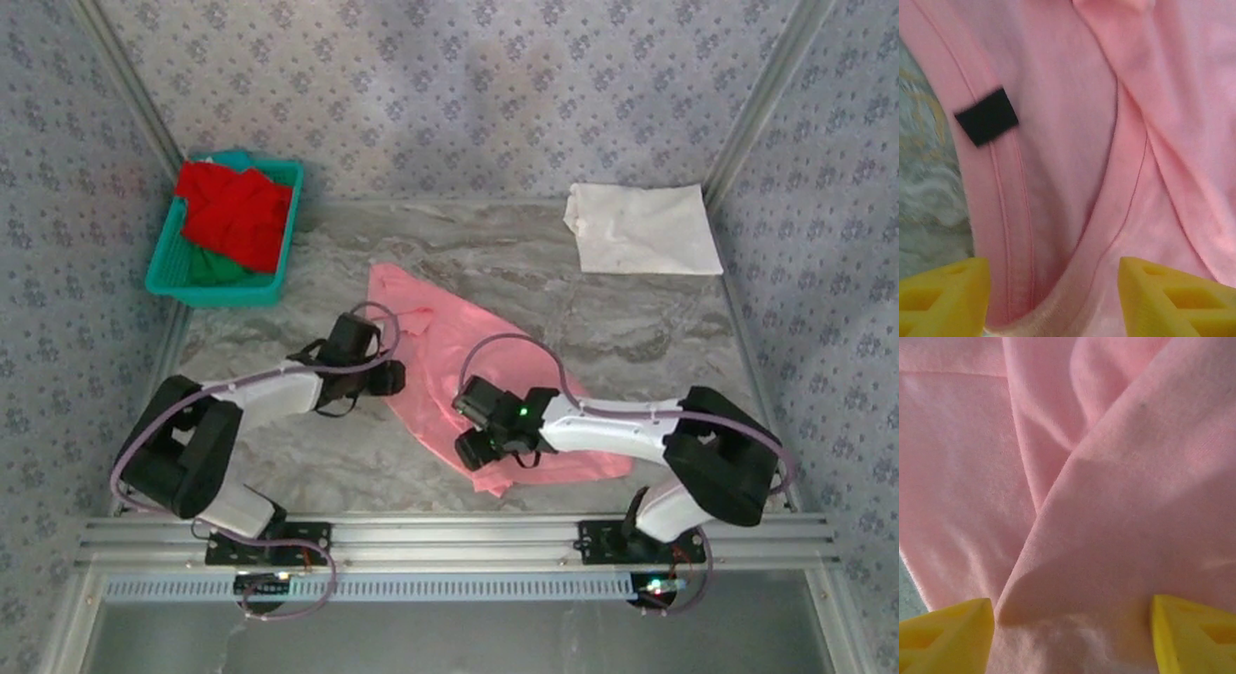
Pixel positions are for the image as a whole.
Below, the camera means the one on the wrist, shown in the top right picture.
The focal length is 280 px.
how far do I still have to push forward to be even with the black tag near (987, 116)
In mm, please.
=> About 33 mm.
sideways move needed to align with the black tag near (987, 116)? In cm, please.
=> 2.5 cm to the left.
